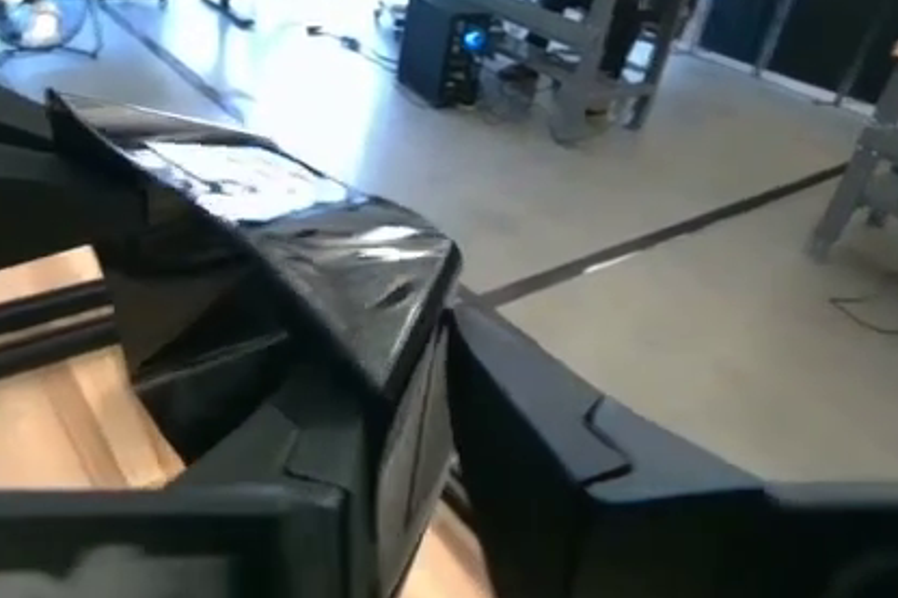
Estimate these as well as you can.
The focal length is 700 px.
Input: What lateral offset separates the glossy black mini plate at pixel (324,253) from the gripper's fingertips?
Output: Left 0.016 m
